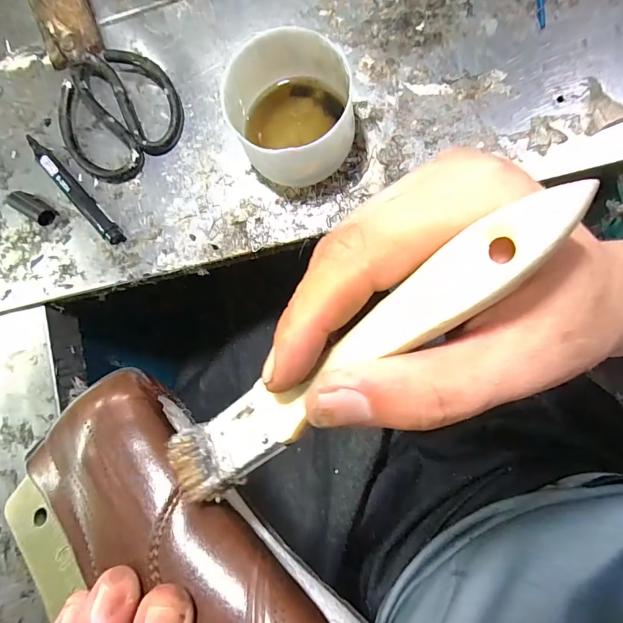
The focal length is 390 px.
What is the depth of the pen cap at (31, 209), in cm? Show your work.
Edges: (9, 193), (54, 222)
True size across the line of sight ≈ 4.7 cm
Size in the image = √((54 − 9)² + (222 − 193)²) = 54 px
Depth = focal length × true size ÷ size in the image = 390 × 4.7 ÷ 54 = 33.9 cm
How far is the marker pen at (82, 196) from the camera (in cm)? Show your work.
Edges: (26, 137), (120, 243)
True size across the line of sight ≈ 12.4 cm
Size in the image = √((120 − 26)² + (243 − 137)²) = 142 px
Depth = focal length × true size ÷ size in the image = 390 × 12.4 ÷ 142 = 34.1 cm
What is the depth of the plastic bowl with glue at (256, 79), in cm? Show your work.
Edges: (287, 26), (287, 187)
True size across the line of sight ≈ 12.3 cm
Size in the image = 187 − 26 = 161 px
Depth = focal length × true size ÷ size in the image = 390 × 12.3 ÷ 161 = 29.8 cm
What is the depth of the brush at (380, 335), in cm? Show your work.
Edges: (176, 483), (597, 182)
True size across the line of sight ≈ 15.3 cm
Size in the image = √((597 − 176)² + (483 − 182)²) = 518 px
Depth = focal length × true size ÷ size in the image = 390 × 15.3 ÷ 518 = 11.5 cm
